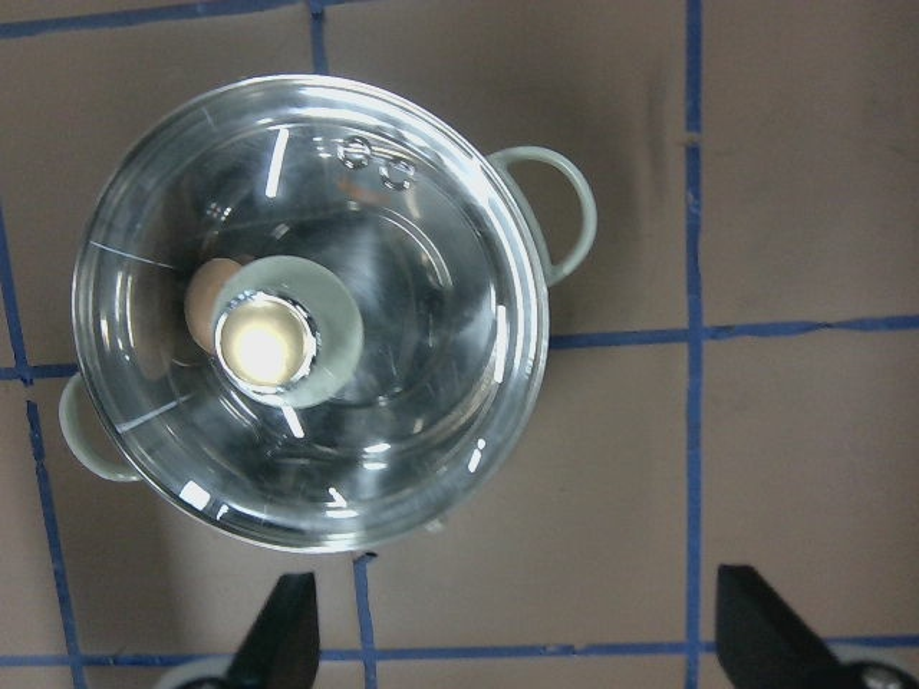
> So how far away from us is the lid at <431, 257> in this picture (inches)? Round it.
15 in, roughly.
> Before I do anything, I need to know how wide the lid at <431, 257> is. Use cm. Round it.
The lid at <431, 257>: about 24 cm.
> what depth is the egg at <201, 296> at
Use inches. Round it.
Close to 15 in.
